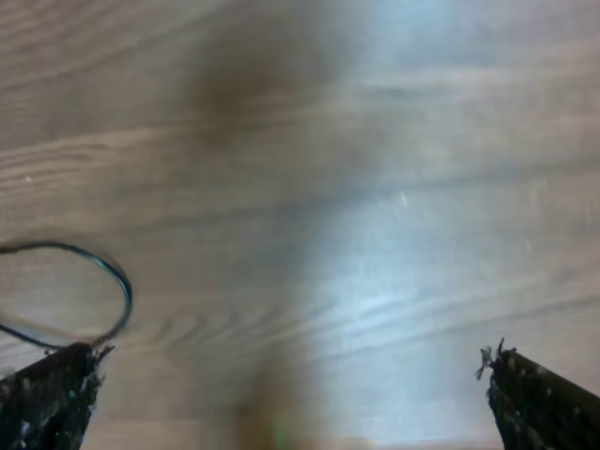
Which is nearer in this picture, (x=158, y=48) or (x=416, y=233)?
(x=158, y=48)

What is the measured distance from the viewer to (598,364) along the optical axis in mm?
338

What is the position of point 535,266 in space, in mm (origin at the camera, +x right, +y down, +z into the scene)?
(176, 31, 302)

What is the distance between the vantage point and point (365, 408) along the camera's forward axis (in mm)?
378

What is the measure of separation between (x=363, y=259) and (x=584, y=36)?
19.5cm

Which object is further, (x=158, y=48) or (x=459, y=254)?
(x=459, y=254)

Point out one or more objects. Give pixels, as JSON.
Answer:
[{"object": "loose cables", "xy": [129, 294]}]

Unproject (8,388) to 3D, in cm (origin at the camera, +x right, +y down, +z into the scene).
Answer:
(-5.0, 2.8, 6.9)

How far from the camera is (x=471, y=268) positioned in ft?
1.005

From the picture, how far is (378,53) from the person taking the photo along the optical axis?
24.6 centimetres

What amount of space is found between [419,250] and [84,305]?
0.283 m

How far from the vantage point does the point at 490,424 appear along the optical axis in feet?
1.234

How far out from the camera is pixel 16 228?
1.043ft

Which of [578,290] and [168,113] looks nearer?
[168,113]

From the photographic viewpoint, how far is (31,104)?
0.274m

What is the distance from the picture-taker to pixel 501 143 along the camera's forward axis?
26.5cm

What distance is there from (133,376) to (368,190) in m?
0.281

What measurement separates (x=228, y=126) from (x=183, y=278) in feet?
0.429
